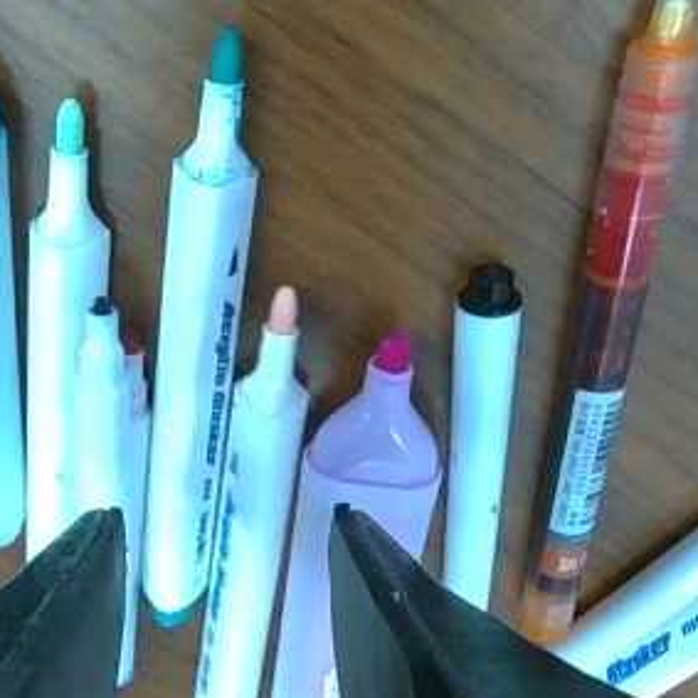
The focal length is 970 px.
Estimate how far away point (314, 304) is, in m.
0.159
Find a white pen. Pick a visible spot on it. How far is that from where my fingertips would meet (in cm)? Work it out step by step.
Where the fingertips would meet: pixel (222, 526), depth ~ 14.9 cm
White pen: pixel (215, 173), depth ~ 14.0 cm
Forward = object depth - fingertip depth = 14.0 - 14.9 = -0.9 cm
Right of the fingertips ~ -0.1 cm
Down from the fingertips ~ -5.2 cm
Distance = sqrt(forward**2 + right**2 + down**2) = sqrt((-0.9)**2 + (-0.1)**2 + (-5.2)**2) = 5.3 cm
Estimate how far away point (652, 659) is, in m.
0.184
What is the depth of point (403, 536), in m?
0.169
